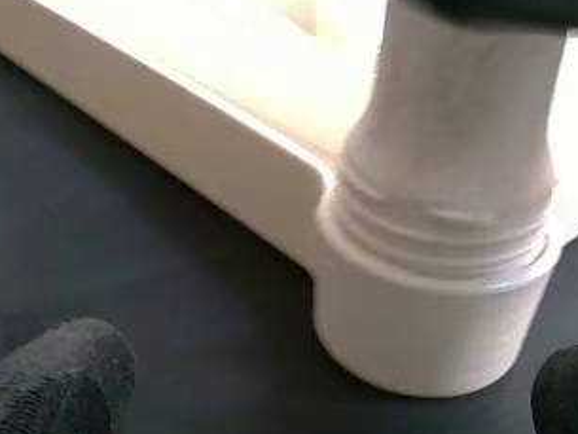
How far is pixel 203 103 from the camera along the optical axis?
0.684 ft

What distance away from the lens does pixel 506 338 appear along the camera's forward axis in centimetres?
15.9

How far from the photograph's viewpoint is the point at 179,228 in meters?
0.224

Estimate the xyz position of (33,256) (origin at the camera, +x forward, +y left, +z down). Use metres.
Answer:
(0.213, 0.070, 0.011)

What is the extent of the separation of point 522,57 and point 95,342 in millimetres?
78

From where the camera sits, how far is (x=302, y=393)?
172 mm

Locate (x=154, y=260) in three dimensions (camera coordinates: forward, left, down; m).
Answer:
(0.212, 0.036, 0.012)

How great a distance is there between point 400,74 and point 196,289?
9.3 centimetres

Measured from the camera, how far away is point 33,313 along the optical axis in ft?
0.635

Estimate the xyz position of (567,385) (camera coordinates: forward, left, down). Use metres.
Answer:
(0.096, -0.035, 0.021)

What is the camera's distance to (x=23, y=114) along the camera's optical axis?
282 mm

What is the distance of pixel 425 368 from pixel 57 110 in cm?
18.1

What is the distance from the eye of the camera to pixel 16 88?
0.300 metres

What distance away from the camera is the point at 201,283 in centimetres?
20.4

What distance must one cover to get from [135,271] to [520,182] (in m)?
0.110

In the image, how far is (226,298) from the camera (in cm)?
19.9

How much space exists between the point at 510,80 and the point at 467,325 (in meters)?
0.051
